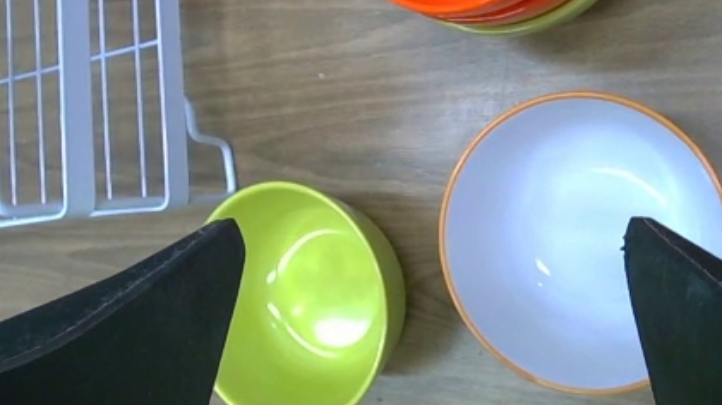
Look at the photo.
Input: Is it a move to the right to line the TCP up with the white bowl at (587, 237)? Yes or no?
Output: yes
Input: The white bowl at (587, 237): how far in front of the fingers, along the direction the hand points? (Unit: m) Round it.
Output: approx. 0.08 m
